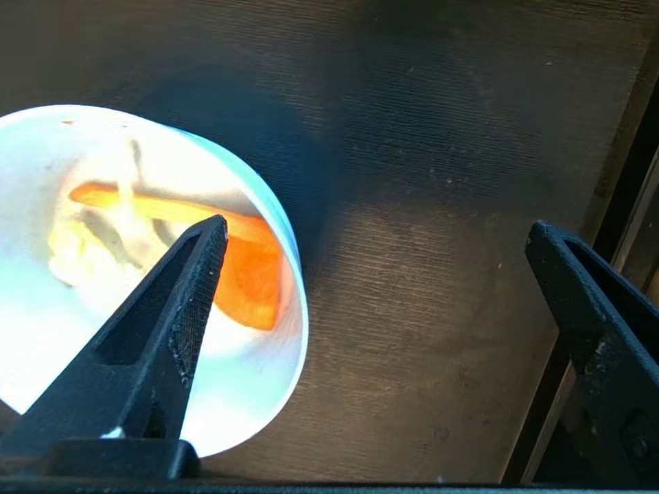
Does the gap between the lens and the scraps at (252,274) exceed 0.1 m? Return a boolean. true
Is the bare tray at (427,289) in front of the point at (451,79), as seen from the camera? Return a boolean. false
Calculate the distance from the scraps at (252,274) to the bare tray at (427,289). 0.07 m
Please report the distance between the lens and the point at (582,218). 0.15 m
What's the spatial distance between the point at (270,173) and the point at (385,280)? 0.06 m
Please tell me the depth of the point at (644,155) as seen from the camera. 0.14 m
